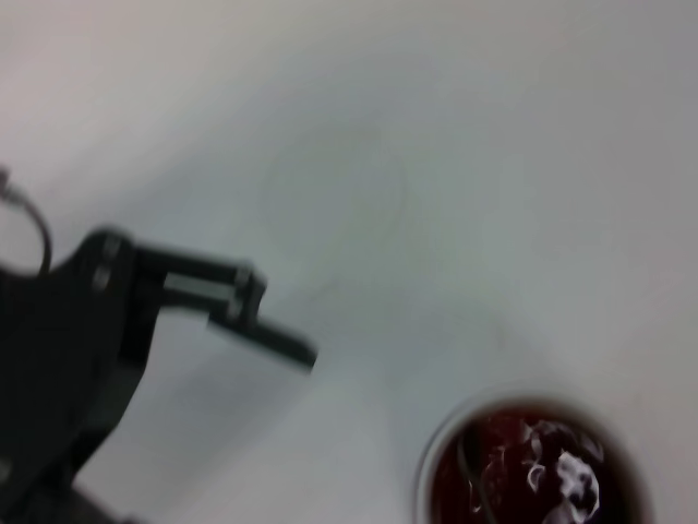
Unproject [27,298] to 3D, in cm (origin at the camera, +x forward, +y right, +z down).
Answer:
(20.7, -10.2, 1.1)

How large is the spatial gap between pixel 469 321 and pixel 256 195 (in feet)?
0.46

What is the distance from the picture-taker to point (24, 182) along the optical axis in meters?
0.41

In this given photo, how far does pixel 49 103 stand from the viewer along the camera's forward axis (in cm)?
42.3

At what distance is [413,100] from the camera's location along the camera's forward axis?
0.38m

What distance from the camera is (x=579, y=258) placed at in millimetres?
327

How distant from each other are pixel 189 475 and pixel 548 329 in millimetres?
189

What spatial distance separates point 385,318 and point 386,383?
3.3 cm

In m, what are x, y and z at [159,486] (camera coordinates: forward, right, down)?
(0.327, -0.097, 0.109)

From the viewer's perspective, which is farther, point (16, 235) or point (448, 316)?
point (16, 235)

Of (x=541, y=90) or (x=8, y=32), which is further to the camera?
(x=8, y=32)

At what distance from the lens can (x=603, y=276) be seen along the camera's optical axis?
322mm

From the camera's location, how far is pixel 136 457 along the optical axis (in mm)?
334

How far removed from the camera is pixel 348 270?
1.141 feet

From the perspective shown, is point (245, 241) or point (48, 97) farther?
point (48, 97)

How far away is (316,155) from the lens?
0.38m

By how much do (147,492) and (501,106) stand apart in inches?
10.69

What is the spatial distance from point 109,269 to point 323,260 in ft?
0.50

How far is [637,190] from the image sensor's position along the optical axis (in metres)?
0.33

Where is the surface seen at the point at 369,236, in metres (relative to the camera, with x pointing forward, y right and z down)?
(0.352, 0.007, -0.015)

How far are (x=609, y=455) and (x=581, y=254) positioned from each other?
95mm
